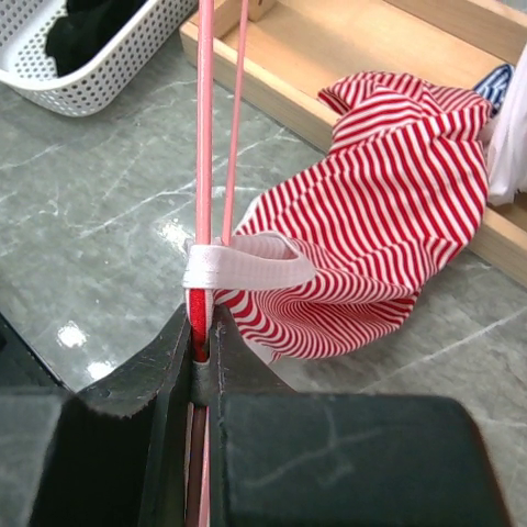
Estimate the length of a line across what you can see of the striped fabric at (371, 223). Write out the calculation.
Actual size ≈ 16.2 cm
Edge pixels: (294, 176), (443, 267)
Size in pixels = √((443 − 294)² + (267 − 176)²) = 175 px
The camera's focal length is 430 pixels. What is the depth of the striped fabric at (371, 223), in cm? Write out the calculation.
Distance from the camera = focal length × actual size ÷ size in pixels = 430 × 16.2 ÷ 175 = 39.8 cm
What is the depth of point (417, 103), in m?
0.415
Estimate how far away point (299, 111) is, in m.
0.464
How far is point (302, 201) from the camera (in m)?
0.419
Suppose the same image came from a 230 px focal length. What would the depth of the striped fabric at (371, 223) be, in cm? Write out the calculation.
Distance from the camera = focal length × actual size ÷ size in pixels = 230 × 16.2 ÷ 175 = 21.3 cm
